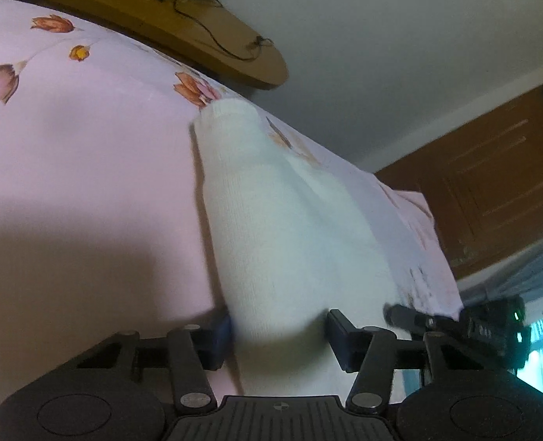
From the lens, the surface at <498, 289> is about 1.236 m away.
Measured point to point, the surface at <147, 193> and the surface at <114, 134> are 0.046 m apart.
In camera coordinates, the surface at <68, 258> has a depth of 0.106 m.
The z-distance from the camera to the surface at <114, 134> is 0.160 m.
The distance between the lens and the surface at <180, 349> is 0.083 m.
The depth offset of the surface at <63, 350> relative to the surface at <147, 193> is -0.075 m.
